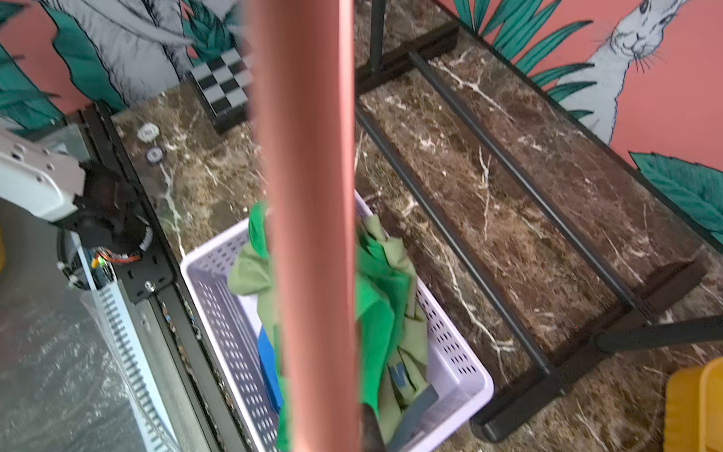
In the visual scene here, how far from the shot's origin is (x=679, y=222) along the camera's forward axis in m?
0.553

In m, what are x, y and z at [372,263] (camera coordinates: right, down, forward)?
(0.012, 0.042, 0.386)

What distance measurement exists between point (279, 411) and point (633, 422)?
0.456m

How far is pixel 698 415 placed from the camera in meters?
0.388

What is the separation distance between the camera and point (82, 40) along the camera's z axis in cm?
54.4

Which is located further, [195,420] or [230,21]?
[230,21]

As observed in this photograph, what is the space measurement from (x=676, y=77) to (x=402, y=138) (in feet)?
1.318

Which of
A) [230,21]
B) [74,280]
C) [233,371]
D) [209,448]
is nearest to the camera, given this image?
[233,371]

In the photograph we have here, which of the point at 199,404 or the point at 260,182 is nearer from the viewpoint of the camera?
the point at 199,404

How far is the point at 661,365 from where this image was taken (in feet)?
1.530

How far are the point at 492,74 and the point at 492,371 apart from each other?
1.701 ft

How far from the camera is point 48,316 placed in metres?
0.459

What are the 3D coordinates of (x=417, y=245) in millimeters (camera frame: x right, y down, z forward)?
(87, 31, 525)

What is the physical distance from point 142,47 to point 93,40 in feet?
0.254

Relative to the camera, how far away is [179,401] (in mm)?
425

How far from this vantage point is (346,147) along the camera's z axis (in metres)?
0.065

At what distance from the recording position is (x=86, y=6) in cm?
51.6
